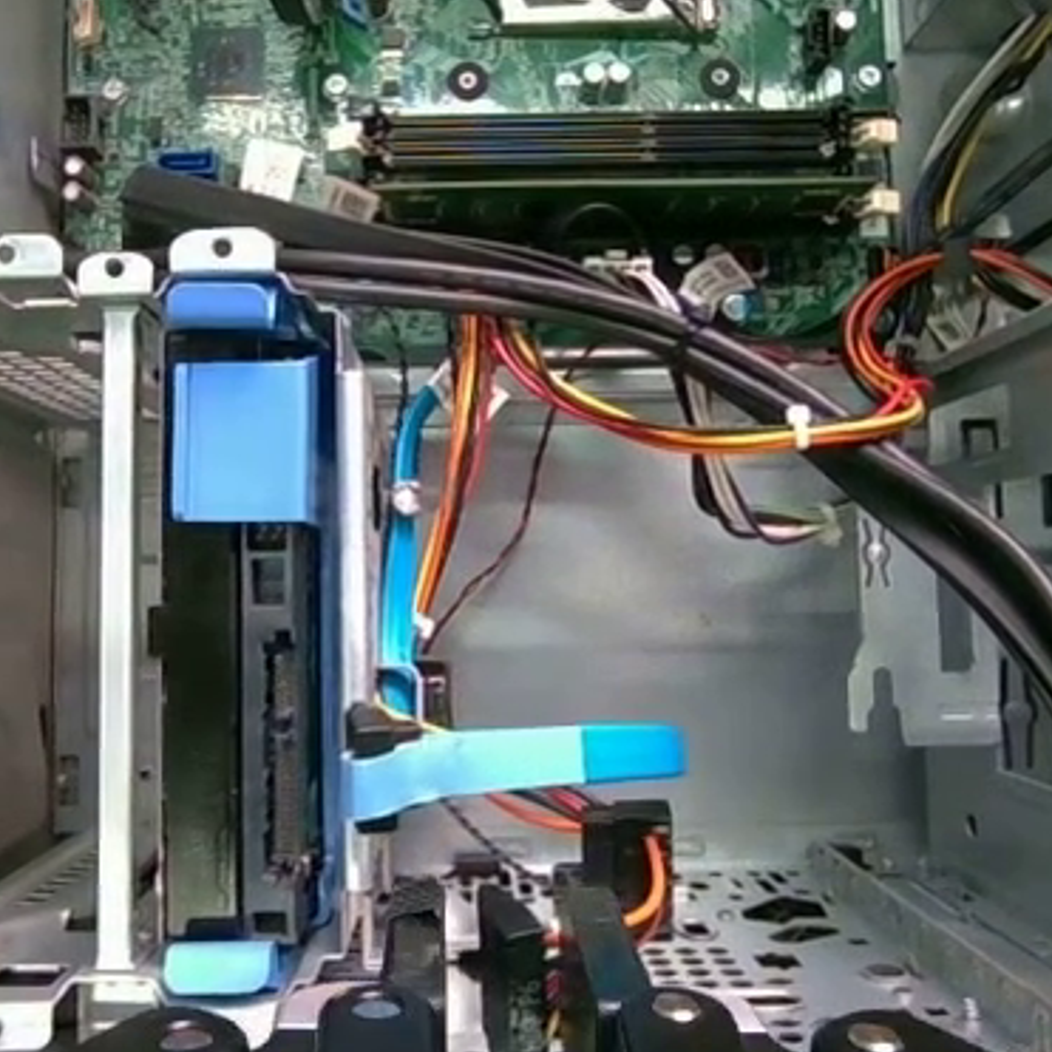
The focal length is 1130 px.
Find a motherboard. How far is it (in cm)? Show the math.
Position in the image: (574, 24)
Opposite edges: (69, 66), (888, 66)
Apparent span = 888 - 69 = 819 px
Real span ≈ 24.4 cm
Distance from the camera = focal length × real span / apparent span = 1130 × 24.4 / 819 = 33.7 cm
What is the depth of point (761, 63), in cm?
33.2
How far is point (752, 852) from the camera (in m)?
0.33
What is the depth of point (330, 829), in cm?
19.1
